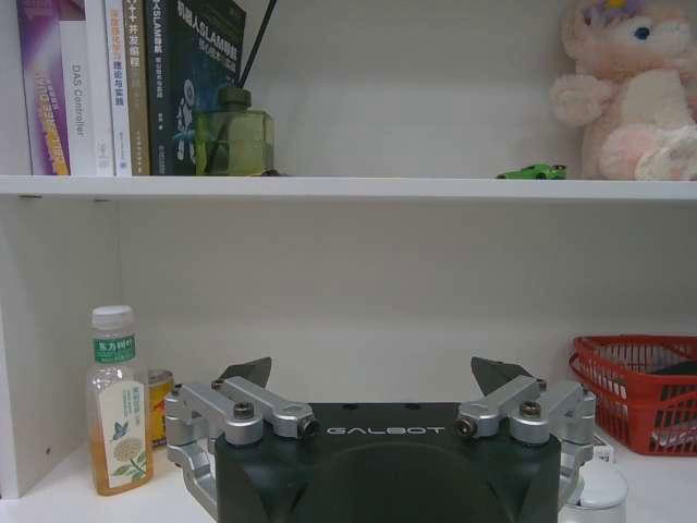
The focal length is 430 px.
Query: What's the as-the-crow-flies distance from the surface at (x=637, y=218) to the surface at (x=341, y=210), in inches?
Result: 18.5
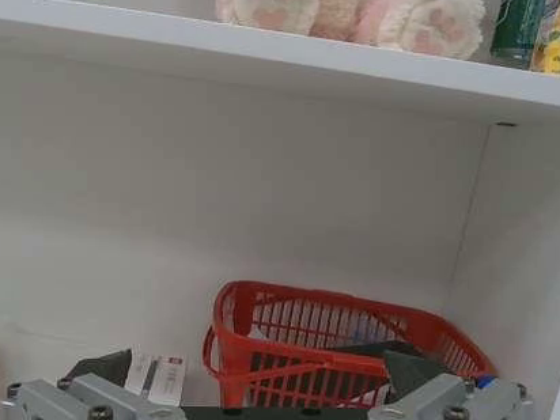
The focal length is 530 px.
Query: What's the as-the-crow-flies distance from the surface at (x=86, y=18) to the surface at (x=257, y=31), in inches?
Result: 4.4
